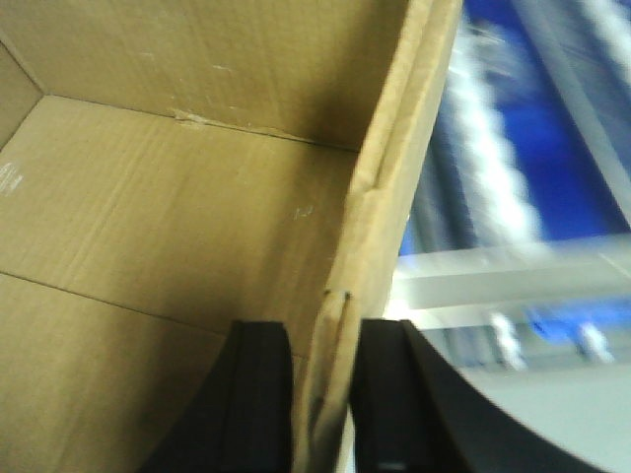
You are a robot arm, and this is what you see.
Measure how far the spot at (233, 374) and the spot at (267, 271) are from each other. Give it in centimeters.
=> 21.1
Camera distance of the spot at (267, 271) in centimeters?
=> 30.2
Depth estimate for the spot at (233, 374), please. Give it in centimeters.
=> 9.1
